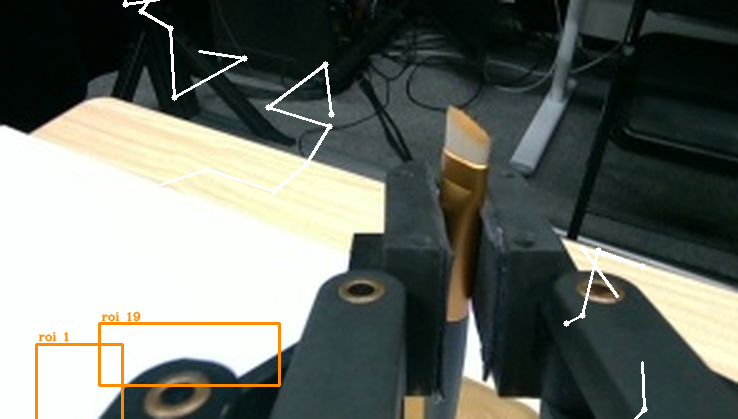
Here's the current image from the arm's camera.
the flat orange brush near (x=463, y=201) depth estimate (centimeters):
9.2
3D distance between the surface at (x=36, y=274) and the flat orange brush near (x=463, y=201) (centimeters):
40.2
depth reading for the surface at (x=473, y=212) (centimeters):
9.2
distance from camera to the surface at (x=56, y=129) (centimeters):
56.7
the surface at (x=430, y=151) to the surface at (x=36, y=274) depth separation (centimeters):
115.6
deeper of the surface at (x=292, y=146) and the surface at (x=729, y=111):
surface at (x=292, y=146)
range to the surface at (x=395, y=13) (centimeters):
196.2
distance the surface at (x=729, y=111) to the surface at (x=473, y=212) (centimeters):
99.3
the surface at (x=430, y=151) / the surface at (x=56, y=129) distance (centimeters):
111.1
